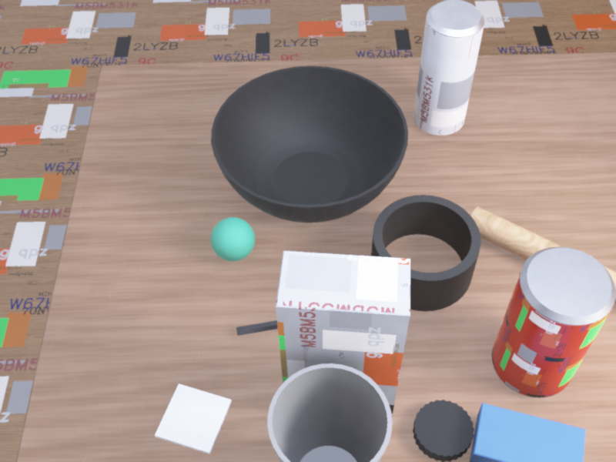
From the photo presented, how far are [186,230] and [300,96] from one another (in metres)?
0.18

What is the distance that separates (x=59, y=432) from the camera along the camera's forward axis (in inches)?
23.72

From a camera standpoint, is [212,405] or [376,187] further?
[376,187]

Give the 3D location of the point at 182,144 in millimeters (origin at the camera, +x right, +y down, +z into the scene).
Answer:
(-130, -90, 791)

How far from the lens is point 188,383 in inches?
24.67

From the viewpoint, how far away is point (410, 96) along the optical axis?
0.83m

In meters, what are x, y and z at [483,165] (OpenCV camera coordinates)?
(0.176, -0.066, 0.767)

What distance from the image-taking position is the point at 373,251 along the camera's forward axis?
66.1 cm

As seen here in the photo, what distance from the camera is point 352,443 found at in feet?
1.88

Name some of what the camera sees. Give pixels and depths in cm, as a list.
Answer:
- can (551,320): 52.3 cm

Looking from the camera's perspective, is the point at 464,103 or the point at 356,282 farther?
the point at 464,103

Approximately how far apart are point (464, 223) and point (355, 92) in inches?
7.22

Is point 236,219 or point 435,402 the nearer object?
point 435,402

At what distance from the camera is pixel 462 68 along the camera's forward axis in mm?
718

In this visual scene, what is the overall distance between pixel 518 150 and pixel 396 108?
14.7 cm

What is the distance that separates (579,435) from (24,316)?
1154 millimetres

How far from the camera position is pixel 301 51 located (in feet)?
6.27

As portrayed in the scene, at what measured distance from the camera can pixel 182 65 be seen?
86.5 cm
